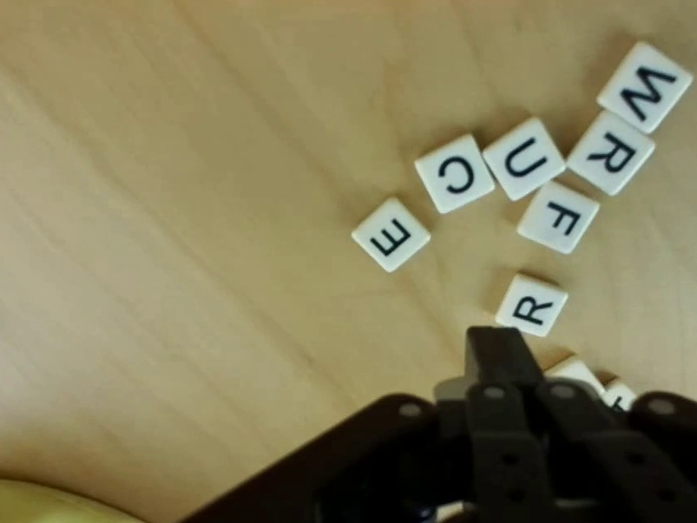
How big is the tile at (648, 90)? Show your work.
Real span ≈ 1.9 cm
Edges: (617, 69), (672, 107)
Apparent span = √((672 - 617)² + (107 - 69)²) = 67 px
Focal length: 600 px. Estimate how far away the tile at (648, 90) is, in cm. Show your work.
Depth = focal length × real span / apparent span = 600 × 1.9 / 67 = 17.0 cm
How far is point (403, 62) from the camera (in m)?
0.170
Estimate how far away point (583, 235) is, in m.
0.191
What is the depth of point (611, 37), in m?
0.164
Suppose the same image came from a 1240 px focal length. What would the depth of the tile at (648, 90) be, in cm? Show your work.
Depth = focal length × real span / apparent span = 1240 × 1.9 / 67 = 35.2 cm
